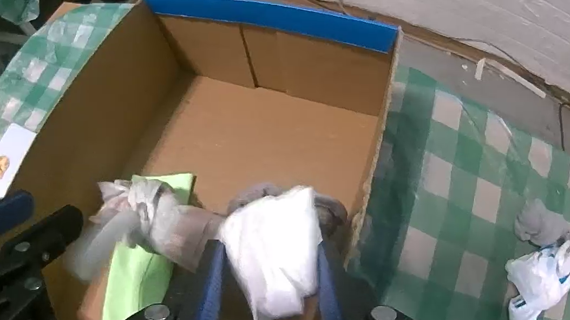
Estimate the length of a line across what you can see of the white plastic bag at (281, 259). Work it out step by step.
Physical size ~ 3.3 cm
Edges: (235, 277), (318, 245)
Size in the image = sqrt((318 - 235)**2 + (277 - 245)**2) = 89 px
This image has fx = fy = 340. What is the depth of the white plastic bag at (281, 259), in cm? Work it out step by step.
Distance = focal length * physical size / size in the image = 340 * 3.3 / 89 = 12.6 cm
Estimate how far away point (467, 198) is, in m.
0.254
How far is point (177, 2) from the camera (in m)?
0.255
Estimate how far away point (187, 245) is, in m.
0.227
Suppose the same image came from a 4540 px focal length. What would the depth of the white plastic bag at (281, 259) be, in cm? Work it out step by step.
Distance = focal length * physical size / size in the image = 4540 * 3.3 / 89 = 168.3 cm
